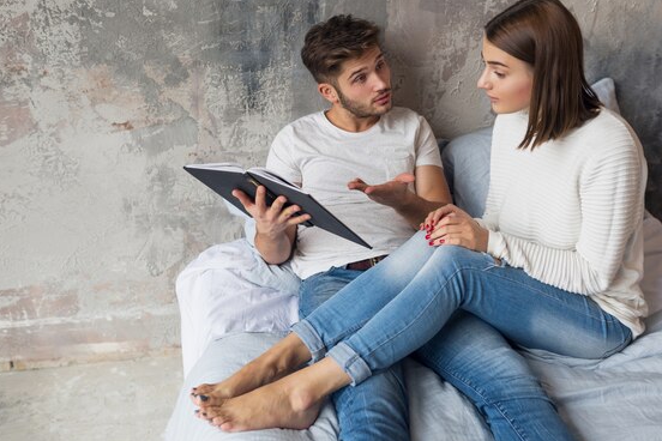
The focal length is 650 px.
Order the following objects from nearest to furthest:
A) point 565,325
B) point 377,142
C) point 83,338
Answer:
1. point 565,325
2. point 377,142
3. point 83,338

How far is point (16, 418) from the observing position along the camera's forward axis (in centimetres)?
207

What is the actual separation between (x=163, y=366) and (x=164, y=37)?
1134 mm

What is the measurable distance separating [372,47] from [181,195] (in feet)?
2.71

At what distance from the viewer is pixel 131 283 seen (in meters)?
2.30

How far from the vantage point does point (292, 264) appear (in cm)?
191

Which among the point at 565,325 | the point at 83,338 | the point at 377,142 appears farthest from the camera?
the point at 83,338

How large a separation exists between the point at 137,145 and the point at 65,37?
1.24 feet

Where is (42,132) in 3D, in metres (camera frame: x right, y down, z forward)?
(-0.90, -0.28, 2.07)

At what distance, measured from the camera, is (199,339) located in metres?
1.73

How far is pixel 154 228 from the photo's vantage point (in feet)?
7.33

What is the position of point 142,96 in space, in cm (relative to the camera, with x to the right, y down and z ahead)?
(-59, -39, 205)

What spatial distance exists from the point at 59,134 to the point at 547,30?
149cm

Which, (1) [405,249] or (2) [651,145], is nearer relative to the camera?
(1) [405,249]

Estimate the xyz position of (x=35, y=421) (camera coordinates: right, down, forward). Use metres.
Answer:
(-0.92, 0.63, 2.05)

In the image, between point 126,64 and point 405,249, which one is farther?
point 126,64

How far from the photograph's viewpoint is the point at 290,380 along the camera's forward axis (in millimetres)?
1380

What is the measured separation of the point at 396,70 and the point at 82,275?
1.27 m

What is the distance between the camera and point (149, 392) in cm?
219

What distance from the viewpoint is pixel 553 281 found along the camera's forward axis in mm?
1479

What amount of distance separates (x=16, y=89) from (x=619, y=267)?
1.78m

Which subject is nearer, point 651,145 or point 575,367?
point 575,367

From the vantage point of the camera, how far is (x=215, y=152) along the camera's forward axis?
7.07ft
